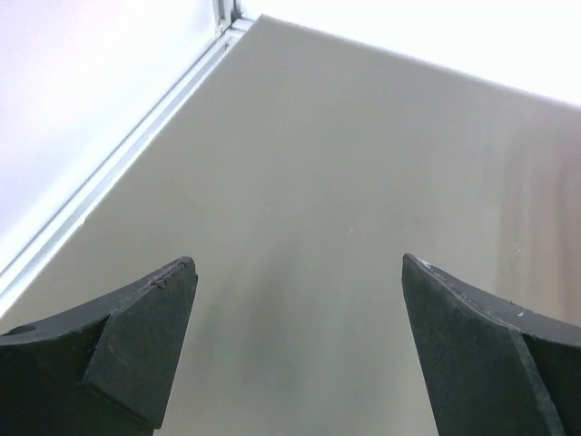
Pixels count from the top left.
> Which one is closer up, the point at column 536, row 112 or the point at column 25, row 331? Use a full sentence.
Of the point at column 536, row 112 and the point at column 25, row 331, the lower depth value goes to the point at column 25, row 331.
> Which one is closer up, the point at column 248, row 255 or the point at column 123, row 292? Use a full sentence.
Of the point at column 248, row 255 and the point at column 123, row 292, the lower depth value goes to the point at column 123, row 292.
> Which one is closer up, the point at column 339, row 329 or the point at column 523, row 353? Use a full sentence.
Of the point at column 339, row 329 and the point at column 523, row 353, the lower depth value goes to the point at column 523, row 353.
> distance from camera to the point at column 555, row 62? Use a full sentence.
Relative to the camera, the point at column 555, row 62 sits at a depth of 0.42 m.
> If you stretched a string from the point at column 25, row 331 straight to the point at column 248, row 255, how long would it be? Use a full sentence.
A straight line from the point at column 25, row 331 to the point at column 248, row 255 would be 0.21 m long.
